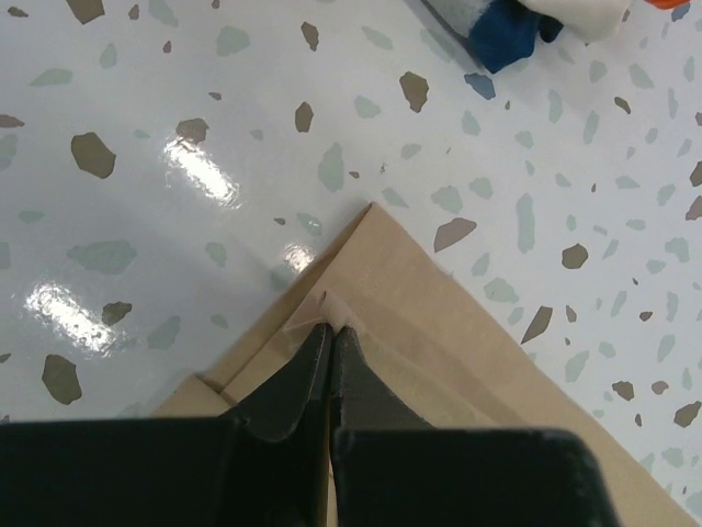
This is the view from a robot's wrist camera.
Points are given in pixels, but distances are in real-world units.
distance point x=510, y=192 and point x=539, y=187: 1.9 cm
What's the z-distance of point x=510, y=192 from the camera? 23.0 cm
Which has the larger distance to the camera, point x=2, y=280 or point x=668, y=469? point x=668, y=469
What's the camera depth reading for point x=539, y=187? 23.5 cm
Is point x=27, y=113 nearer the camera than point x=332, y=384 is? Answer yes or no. no
